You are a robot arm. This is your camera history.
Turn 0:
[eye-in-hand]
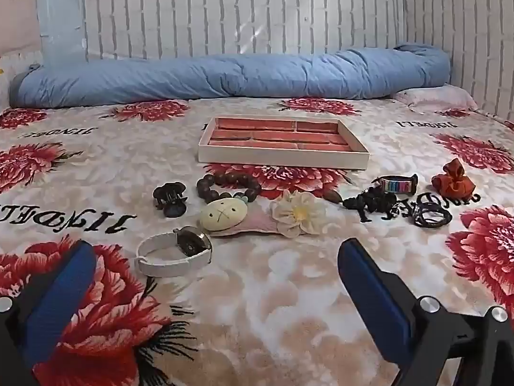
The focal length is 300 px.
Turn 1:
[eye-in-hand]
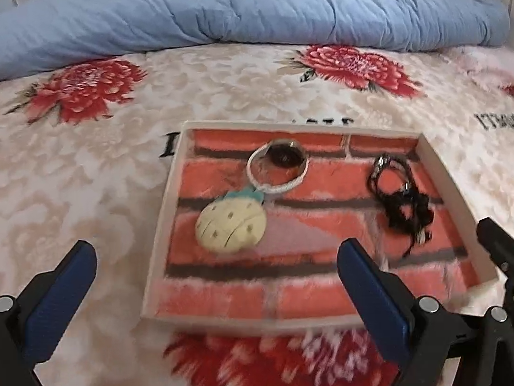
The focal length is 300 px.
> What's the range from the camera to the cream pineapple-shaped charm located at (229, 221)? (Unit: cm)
23
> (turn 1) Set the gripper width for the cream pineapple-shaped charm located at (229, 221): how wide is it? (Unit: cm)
6
